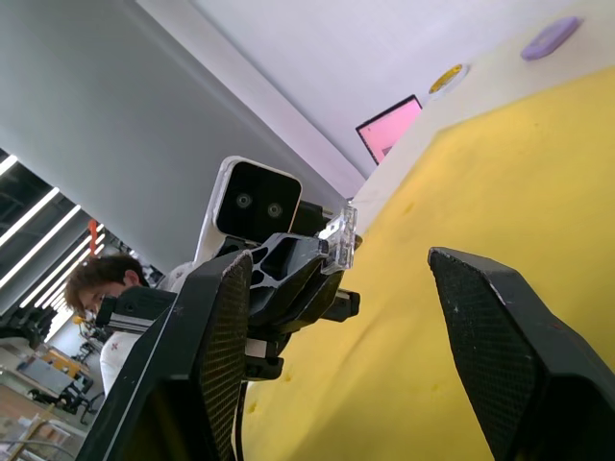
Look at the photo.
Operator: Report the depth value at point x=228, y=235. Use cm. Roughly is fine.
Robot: Approximately 20 centimeters.
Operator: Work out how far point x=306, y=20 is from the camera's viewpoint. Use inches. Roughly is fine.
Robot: I'd say 40 inches.
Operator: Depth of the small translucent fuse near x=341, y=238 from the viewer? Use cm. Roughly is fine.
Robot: Maybe 11 centimeters.
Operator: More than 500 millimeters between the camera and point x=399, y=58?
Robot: Yes
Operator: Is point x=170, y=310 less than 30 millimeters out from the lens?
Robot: No
